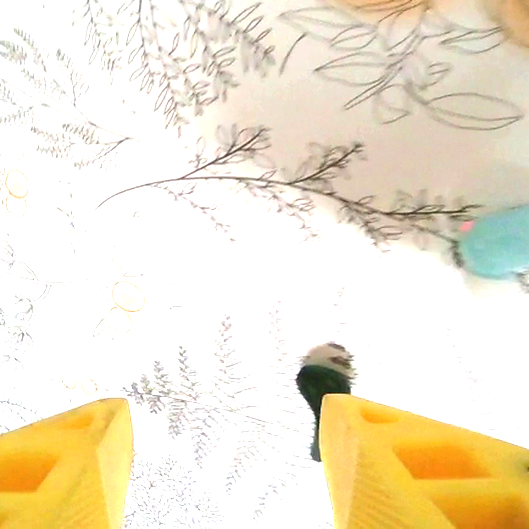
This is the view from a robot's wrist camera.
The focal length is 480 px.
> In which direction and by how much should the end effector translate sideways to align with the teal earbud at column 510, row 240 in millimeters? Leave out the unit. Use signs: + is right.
66
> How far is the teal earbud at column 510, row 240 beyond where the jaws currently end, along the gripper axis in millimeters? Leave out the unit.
28
